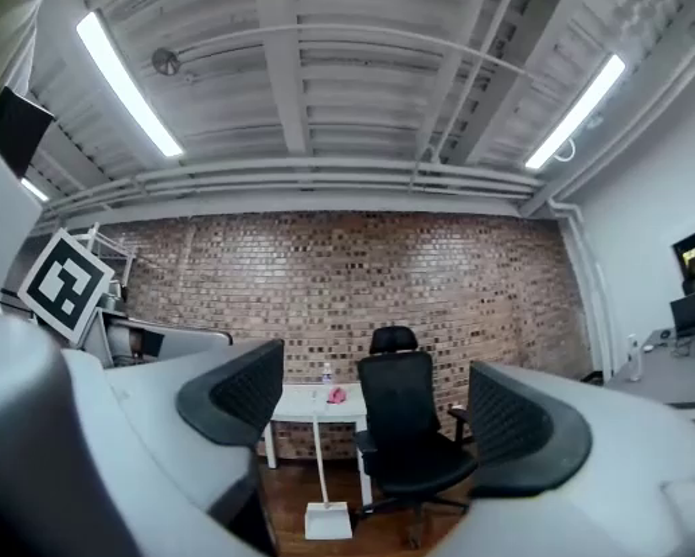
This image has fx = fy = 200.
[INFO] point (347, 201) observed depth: 1.97 m
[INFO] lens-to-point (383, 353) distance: 1.35 m
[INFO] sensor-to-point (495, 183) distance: 1.61 m
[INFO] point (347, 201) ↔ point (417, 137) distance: 0.94 m
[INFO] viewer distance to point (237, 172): 1.75 m
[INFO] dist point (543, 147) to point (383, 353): 1.98 m
